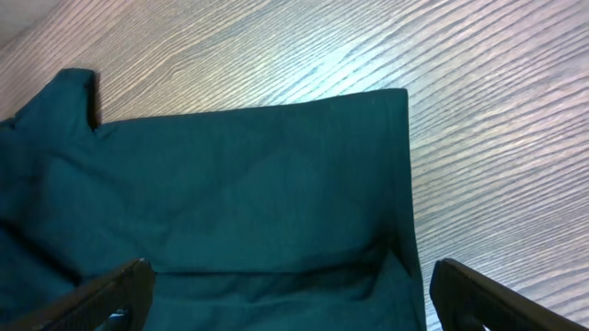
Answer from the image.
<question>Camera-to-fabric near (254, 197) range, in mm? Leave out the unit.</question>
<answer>339</answer>
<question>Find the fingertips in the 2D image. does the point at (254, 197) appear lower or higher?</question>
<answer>higher</answer>
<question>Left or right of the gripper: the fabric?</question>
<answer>left</answer>
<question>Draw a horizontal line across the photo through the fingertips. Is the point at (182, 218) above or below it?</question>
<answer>above</answer>
